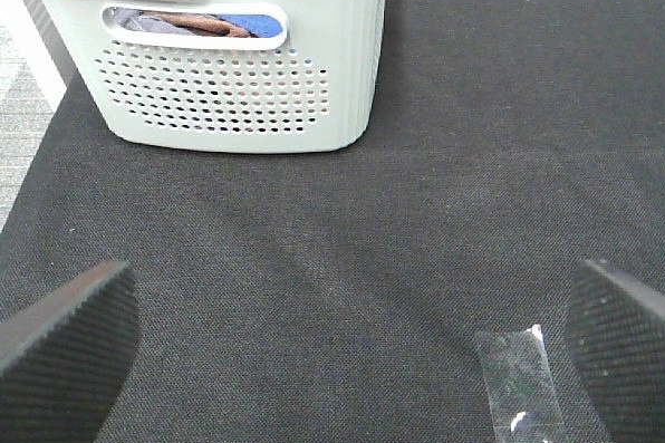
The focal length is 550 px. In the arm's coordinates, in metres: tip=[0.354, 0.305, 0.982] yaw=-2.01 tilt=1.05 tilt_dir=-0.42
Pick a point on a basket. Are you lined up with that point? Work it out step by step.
Basket: at (247, 80)
Going straight down, the gripper lands: below the picture
Gap right in the picture ≈ -0.079 m
Gap up in the picture ≈ 0.246 m
Picture right, in the arm's axes = (cos(yaw), sin(yaw)) = (cos(-2.01), sin(-2.01)) = (-0.425, -0.905)
Picture up, in the arm's axes = (-sin(yaw), cos(yaw)) = (0.905, -0.425)
Move = gap right * picture right + gap up * picture up = -0.079 * (-0.425, -0.905) + 0.246 * (0.905, -0.425) = (0.256, -0.033) m
New position = tip + move = (0.354, 0.305) + (0.256, -0.033) = (0.610, 0.272) m
Length of the move = sqrt(0.256^2 + (-0.033)^2) = 0.258 m
Lined up (within 0.02 m)? 0.258 >= 0.02, so no
